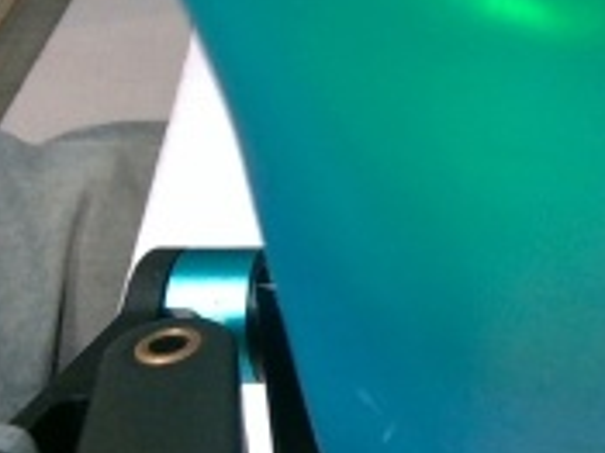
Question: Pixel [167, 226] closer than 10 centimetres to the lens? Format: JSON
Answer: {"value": false}

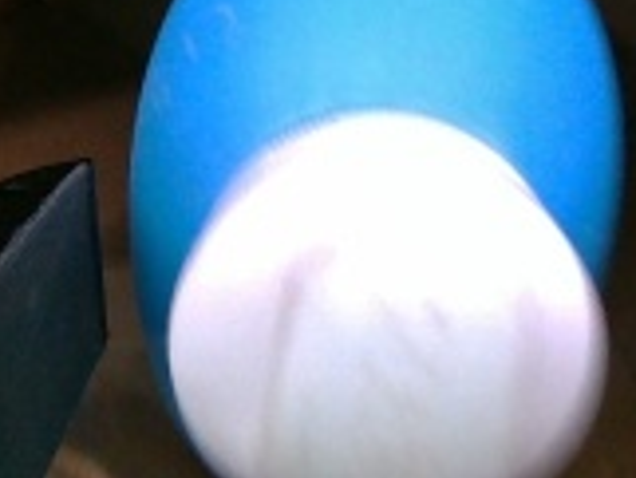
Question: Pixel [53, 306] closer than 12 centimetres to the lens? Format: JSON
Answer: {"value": true}

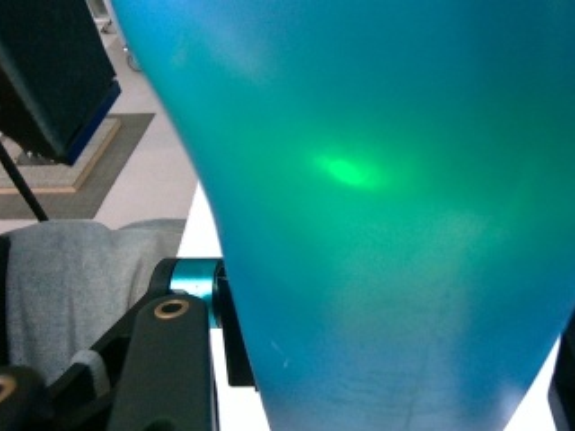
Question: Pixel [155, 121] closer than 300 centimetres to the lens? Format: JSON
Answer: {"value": true}

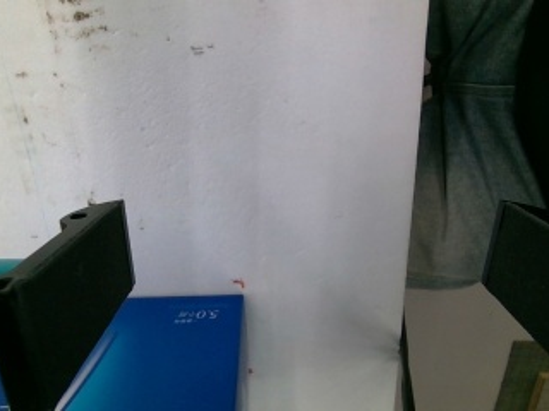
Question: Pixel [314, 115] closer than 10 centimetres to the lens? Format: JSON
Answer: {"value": false}

